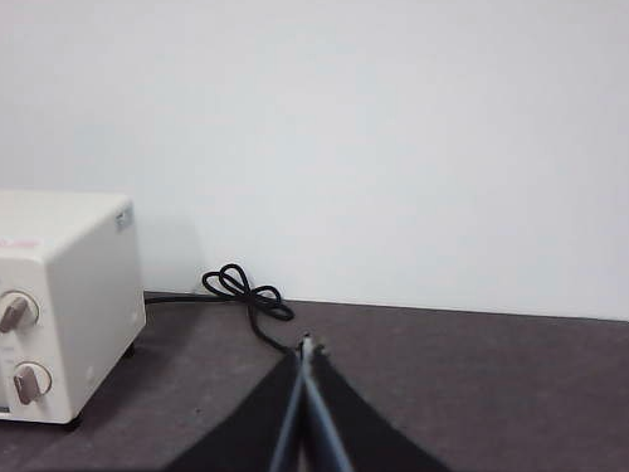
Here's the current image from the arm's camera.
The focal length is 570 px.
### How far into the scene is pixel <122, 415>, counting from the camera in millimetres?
I'd estimate 608mm.

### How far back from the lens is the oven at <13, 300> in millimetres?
It's about 505mm away.

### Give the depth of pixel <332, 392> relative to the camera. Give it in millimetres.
105mm, roughly.

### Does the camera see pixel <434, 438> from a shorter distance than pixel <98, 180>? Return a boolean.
true

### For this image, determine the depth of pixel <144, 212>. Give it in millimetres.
Maybe 847mm.

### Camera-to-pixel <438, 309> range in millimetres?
Approximately 866mm.

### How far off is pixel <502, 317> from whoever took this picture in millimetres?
About 843mm.

